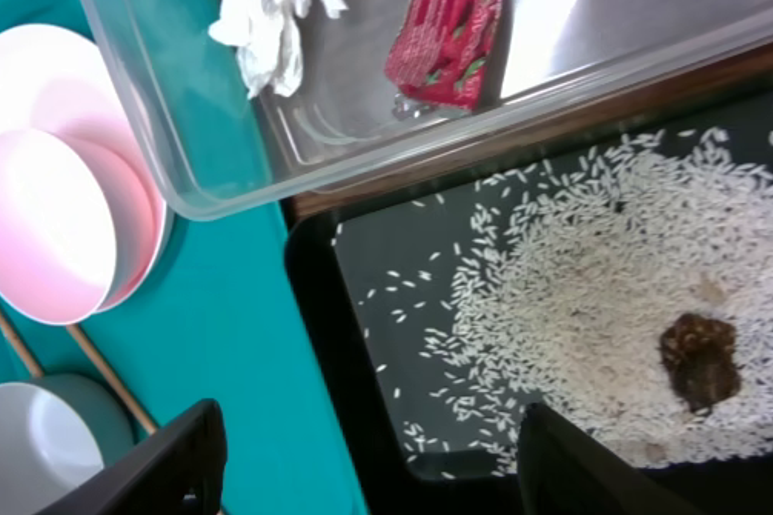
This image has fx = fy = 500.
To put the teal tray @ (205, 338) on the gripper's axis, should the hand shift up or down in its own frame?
Down

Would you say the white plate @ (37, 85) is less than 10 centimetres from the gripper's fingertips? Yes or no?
No

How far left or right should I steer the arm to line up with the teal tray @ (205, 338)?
11.1 centimetres left

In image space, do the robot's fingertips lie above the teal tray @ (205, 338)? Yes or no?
No

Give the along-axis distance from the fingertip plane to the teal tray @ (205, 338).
20.6 centimetres

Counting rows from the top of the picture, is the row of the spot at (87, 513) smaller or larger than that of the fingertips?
Larger

